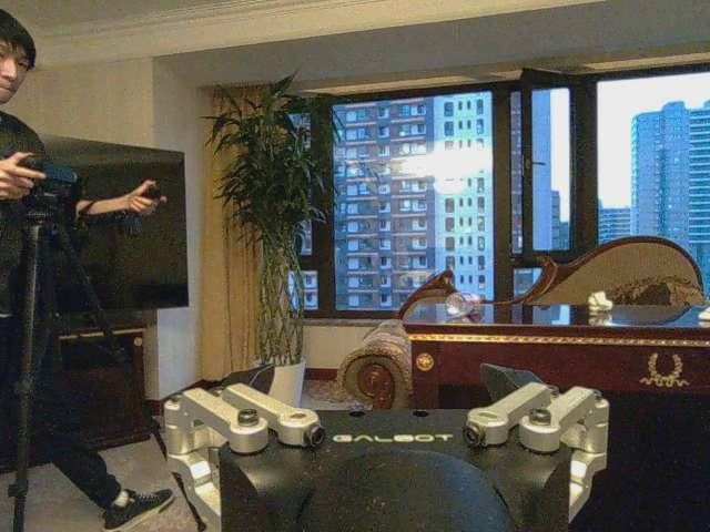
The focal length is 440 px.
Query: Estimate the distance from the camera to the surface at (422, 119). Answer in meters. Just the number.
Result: 2.83
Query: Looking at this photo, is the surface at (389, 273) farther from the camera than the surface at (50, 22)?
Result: Yep
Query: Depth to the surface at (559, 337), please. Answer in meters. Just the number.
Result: 0.97
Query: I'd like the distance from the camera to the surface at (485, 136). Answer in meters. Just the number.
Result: 2.80
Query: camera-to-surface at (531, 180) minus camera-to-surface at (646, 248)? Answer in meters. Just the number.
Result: 0.60
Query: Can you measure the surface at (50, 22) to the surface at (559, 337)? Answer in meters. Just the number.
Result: 2.49
